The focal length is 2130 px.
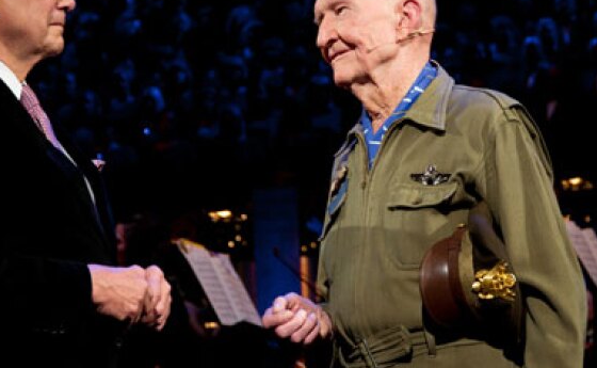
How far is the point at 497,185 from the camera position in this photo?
4444 millimetres

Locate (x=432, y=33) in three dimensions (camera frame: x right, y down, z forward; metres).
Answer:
(0.33, -0.37, 5.30)

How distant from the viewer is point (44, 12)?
4.50 meters

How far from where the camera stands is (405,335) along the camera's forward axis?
452 centimetres

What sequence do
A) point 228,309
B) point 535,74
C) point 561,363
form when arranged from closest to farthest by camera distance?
point 561,363 → point 228,309 → point 535,74

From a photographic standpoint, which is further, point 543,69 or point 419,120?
point 543,69

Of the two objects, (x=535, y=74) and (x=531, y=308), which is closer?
(x=531, y=308)

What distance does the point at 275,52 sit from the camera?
17432mm

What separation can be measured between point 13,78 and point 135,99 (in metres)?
12.1

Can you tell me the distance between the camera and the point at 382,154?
492 centimetres

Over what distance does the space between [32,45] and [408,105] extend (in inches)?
38.4

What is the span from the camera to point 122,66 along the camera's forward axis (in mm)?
16923

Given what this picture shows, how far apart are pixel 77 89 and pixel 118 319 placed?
41.8 feet

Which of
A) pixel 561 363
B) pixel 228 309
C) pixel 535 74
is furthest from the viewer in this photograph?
pixel 535 74

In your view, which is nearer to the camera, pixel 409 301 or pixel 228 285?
pixel 409 301

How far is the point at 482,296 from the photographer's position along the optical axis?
4262 mm

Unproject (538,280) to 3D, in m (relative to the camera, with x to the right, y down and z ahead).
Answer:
(0.48, 0.19, 4.27)

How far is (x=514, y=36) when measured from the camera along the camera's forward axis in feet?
60.4

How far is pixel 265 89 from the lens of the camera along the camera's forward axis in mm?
16919

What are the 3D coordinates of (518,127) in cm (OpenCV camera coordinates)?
(47, -12, 456)

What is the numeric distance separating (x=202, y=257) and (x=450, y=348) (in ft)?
19.5

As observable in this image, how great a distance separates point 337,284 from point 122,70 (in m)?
12.0

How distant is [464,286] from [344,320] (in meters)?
0.62
